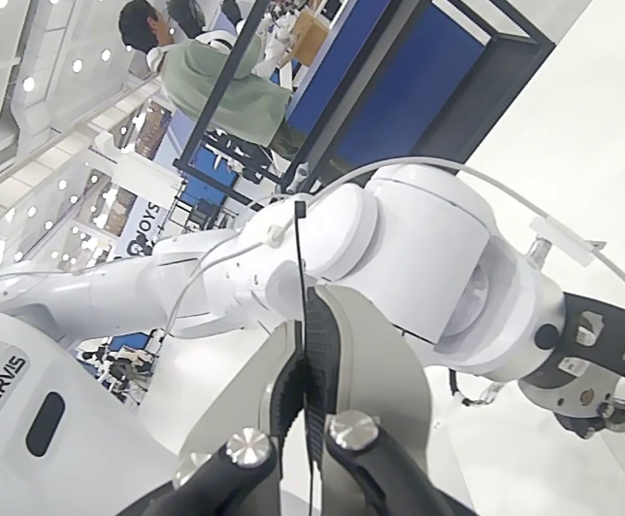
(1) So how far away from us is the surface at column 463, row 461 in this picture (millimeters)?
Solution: around 477 mm
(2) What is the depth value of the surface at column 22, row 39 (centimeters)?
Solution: around 508 cm
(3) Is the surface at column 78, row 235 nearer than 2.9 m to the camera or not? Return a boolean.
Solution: false
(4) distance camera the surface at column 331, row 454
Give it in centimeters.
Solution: around 8 cm
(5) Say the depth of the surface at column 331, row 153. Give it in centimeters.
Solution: around 140 cm
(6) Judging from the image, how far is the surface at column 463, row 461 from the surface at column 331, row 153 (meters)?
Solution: around 1.07 m
